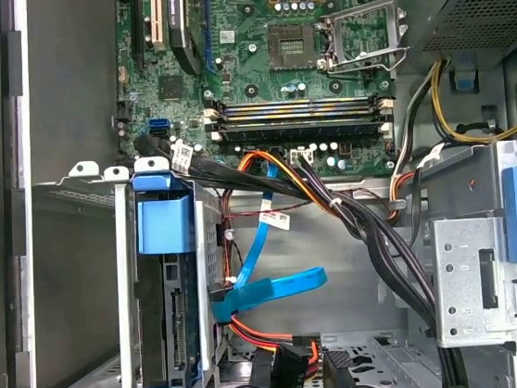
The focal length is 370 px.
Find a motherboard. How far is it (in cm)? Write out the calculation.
Pixel: (232, 78)
Edge pixels: (119, 86), (393, 89)
Size in the image = sqrt((393 - 119)^2 + (89 - 86)^2) = 274 px
Actual size ≈ 24.5 cm
Depth = focal length * actual size / size in the image = 370 * 24.5 / 274 = 33.1 cm
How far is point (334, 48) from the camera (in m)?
0.321
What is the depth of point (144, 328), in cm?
18.4
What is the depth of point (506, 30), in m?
0.271
